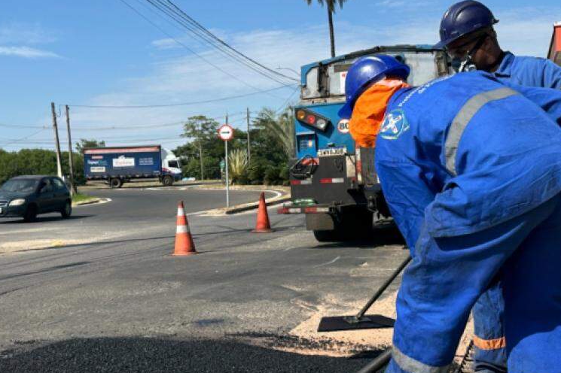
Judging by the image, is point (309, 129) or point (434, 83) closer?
point (434, 83)

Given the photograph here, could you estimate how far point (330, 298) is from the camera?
268 inches

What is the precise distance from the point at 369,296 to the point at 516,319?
14.0ft

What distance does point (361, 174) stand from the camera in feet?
34.1

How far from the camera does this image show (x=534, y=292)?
256 cm

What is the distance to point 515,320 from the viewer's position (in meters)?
2.61

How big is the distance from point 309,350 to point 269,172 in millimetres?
41739

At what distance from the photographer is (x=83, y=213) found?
2693cm

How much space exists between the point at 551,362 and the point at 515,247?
1.39 ft

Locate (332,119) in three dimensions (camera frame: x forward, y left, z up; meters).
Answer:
(10.97, -0.78, 1.01)

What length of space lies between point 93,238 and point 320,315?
11.2 metres

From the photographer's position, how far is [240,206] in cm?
2552

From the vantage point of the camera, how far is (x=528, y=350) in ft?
8.44

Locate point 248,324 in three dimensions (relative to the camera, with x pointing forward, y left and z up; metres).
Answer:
(5.69, 0.25, -1.07)

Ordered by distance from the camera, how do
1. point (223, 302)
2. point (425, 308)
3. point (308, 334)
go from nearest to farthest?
point (425, 308)
point (308, 334)
point (223, 302)

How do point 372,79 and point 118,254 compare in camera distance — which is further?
point 118,254

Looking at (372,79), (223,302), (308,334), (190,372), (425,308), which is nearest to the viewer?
(425,308)

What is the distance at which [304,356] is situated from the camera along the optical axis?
173 inches

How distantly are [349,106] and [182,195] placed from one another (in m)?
36.5

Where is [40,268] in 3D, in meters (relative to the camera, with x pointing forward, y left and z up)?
(10.09, 3.33, -1.14)

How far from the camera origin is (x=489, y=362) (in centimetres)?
355

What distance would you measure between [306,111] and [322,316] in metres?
5.57

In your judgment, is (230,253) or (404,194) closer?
(404,194)
